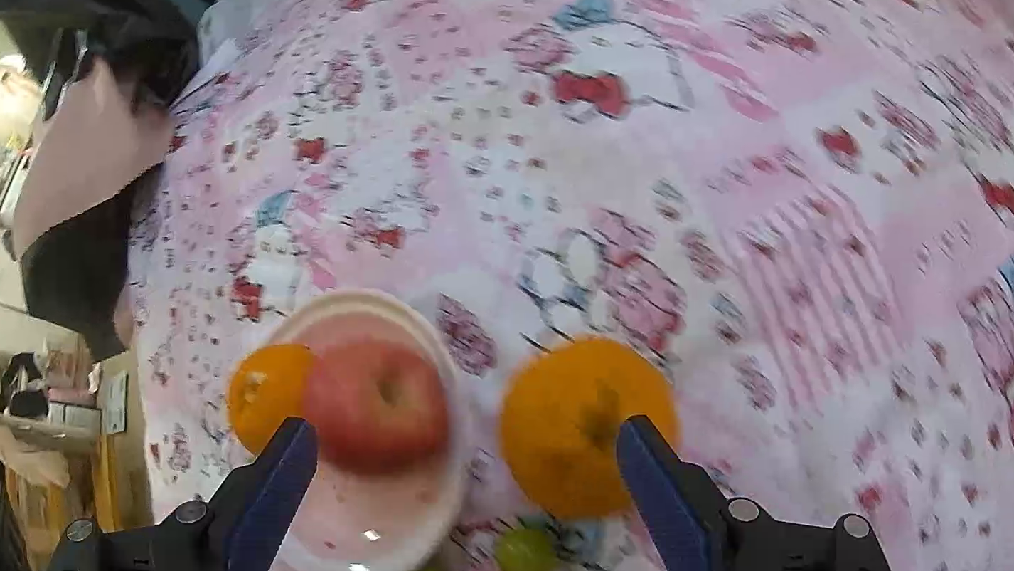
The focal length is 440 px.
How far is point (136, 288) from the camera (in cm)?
45.1
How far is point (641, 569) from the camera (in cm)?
18.0
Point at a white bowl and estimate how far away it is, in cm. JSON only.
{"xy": [359, 533], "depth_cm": 26.1}
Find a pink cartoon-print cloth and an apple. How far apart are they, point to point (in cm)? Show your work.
Pink cartoon-print cloth: pixel (718, 102), depth ≈ 21.7 cm
Apple: pixel (375, 404), depth ≈ 20.9 cm
Gap across the image ≈ 26.5 cm
Depth gap = 21.7 - 20.9 = 0.8 cm
Total distance = √(gap across the image² + depth gap²) = √(26.5² + 0.8²) = 26.5 cm
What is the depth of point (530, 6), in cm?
30.6
